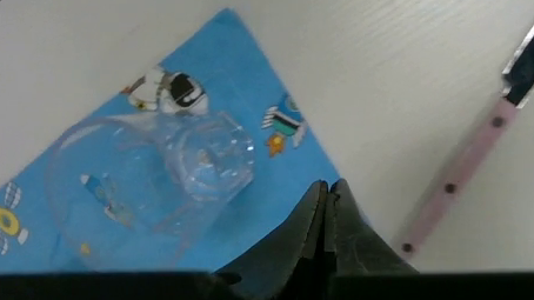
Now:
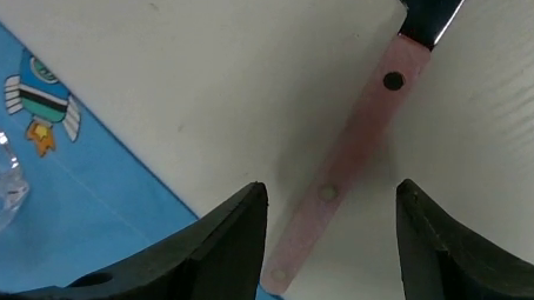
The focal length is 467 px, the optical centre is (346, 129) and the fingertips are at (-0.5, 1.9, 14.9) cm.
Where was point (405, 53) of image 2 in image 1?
[505, 108]
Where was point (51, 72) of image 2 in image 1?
[296, 105]
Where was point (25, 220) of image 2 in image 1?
[242, 200]
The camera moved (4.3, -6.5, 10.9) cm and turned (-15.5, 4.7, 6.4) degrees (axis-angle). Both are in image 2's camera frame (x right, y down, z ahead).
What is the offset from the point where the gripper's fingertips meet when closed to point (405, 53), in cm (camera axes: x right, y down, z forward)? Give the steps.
Same point in image 1: (505, 108)
Lens distortion: small
With the camera's turn undone = (505, 108) rotated by (15.5, -4.7, -6.4) degrees = (460, -38)
Disparity in y = -38 - 53 = -91 px
Pixels from centre = -38 - 129 = -167 px
Depth = (focal length * move down - pixels from centre * move ahead) / disparity = (467 * (-6.5) - (-167) * 10.9) / (-91) = (-3035.5 - (-1820.3)) / (-91) = -1215.2 / (-91) = 13.4 cm
Right of the camera = (x - centre x) * depth / focal length = (405 - 346) * 13.4 / 467 = 1.7 cm
Down from the camera = (y - centre y) * depth / focal length = (53 - 129) * 13.4 / 467 = -2.2 cm
Offset = (right, down, depth) - fingertips = (1.7, -2.2, 13.4) - (-0.5, 1.9, 14.9) = (2.2, -4.1, -1.5) cm
Between the fingers? no
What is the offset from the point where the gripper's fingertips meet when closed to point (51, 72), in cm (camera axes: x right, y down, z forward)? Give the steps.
Same point in image 1: (296, 105)
Lens distortion: small
With the camera's turn undone = (296, 105) rotated by (15.5, -4.7, -6.4) degrees = (243, -19)
Disparity in x = 243 - 51 = 192 px
Pixels from centre = 243 - 346 = -103 px
Depth = (focal length * move right - pixels from centre * move ahead) / disparity = (467 * 4.3 - (-103) * 10.9) / 192 = (2008.1 - (-1122.7)) / 192 = 3130.8 / 192 = 16.3 cm
Right of the camera ≈ -10.5 cm
Down from the camera ≈ -2.0 cm
Offset = (right, down, depth) - fingertips = (-10.5, -2.0, 16.3) - (-0.5, 1.9, 14.9) = (-10.0, -3.9, 1.4) cm
Between the fingers? no
